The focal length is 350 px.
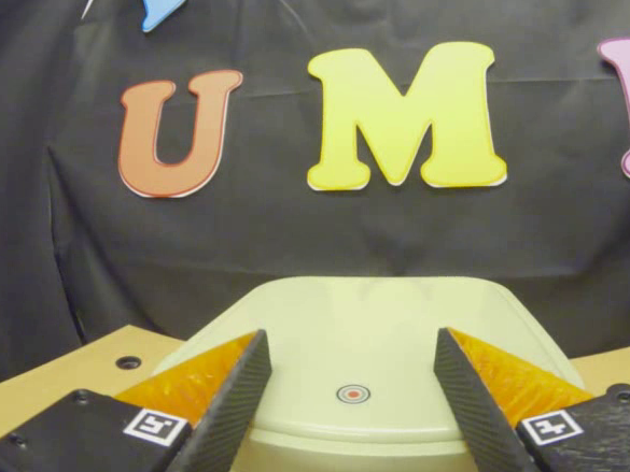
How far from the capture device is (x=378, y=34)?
1.724 ft

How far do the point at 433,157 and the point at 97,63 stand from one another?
0.894m

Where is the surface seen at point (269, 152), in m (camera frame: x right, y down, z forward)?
(-0.086, -0.174, 0.617)

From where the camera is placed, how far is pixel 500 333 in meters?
0.175

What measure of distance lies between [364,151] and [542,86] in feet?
1.133

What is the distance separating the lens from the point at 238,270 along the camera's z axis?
25.75 inches

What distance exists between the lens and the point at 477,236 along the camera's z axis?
0.529m

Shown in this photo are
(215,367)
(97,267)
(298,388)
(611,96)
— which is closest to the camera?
(215,367)

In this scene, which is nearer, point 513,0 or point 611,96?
point 611,96

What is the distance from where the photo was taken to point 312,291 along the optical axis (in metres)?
0.270

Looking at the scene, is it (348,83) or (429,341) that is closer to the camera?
(429,341)

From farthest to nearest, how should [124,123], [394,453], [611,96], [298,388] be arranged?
1. [124,123]
2. [611,96]
3. [298,388]
4. [394,453]

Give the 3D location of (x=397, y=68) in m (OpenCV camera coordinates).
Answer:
(0.141, -0.334, 0.526)

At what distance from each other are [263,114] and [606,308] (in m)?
0.780

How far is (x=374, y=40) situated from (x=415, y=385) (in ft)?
2.051

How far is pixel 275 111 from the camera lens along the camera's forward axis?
60.5 centimetres

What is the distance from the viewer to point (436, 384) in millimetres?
140

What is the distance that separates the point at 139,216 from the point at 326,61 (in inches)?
20.98

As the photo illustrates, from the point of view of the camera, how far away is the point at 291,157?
60.9cm

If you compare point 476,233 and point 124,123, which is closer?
point 476,233

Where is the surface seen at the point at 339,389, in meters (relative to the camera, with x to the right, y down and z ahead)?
(0.009, 0.081, 0.145)

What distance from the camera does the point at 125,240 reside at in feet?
2.321

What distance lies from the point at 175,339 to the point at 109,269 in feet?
0.844
